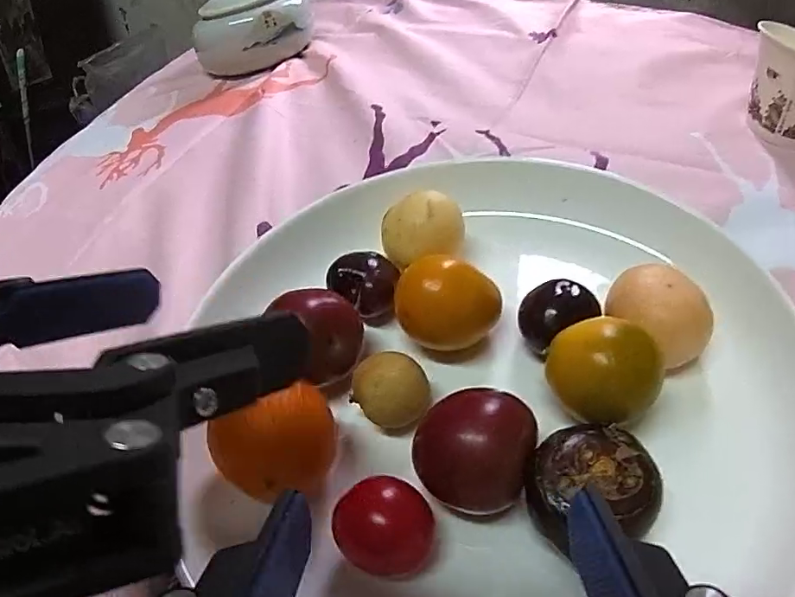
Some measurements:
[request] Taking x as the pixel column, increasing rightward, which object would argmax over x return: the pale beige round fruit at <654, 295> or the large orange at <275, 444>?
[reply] The pale beige round fruit.
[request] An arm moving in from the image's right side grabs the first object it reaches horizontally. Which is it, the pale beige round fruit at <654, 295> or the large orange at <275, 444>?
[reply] The pale beige round fruit.
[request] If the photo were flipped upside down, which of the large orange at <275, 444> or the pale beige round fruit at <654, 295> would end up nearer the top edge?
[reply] The large orange.
